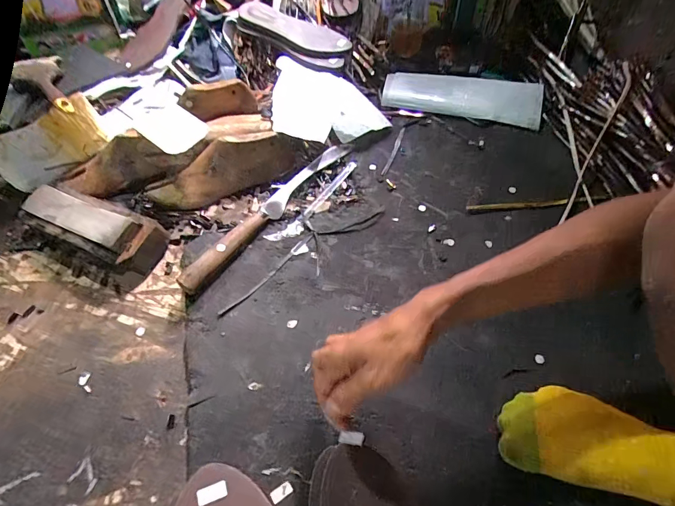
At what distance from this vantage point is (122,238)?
0.538 meters

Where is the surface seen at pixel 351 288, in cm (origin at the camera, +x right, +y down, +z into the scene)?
(2.0, 5.1, 54.4)

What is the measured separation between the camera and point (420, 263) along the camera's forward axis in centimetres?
56.8

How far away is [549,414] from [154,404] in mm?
474

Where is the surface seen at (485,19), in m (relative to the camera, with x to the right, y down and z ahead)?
(0.398, -0.628, 1.029)

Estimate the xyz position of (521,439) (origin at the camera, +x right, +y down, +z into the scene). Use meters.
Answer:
(0.203, 0.206, 0.422)

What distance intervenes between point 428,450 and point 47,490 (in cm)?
44.3

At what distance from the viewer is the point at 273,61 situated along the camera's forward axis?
0.773m

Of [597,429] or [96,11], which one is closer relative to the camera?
[597,429]

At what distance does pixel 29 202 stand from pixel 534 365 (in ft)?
2.536

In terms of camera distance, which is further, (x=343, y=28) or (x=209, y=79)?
(x=343, y=28)

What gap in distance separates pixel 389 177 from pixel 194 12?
578 millimetres

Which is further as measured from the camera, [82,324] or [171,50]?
[171,50]

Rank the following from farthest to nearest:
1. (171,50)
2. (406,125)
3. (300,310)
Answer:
1. (171,50)
2. (406,125)
3. (300,310)

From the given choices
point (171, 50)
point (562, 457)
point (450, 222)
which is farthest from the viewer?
point (171, 50)

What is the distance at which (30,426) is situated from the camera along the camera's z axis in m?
0.478

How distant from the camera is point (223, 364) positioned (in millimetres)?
496

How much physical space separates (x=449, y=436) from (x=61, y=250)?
0.634 meters

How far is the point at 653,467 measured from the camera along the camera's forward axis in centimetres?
37.6

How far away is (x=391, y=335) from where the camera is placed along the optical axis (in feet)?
1.113

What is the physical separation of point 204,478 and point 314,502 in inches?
5.53

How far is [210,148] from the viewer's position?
0.609 meters

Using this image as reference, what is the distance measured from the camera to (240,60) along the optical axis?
787 millimetres
